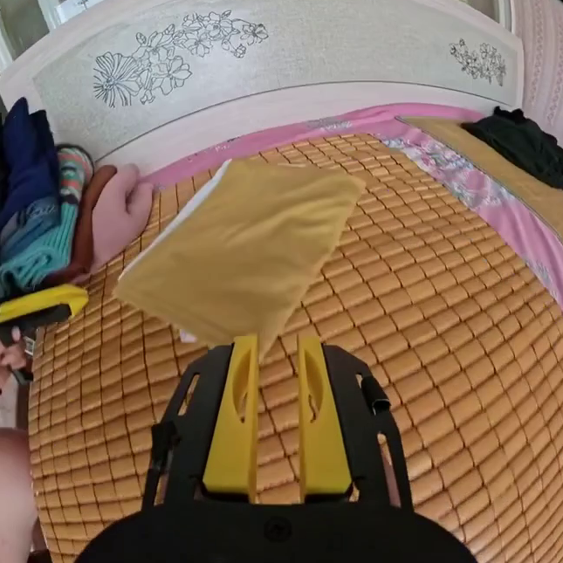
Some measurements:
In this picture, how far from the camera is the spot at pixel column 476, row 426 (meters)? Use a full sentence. From the viewpoint of this photo, the spot at pixel column 476, row 426 is 0.191 meters away.
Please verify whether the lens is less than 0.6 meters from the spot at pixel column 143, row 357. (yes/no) Yes
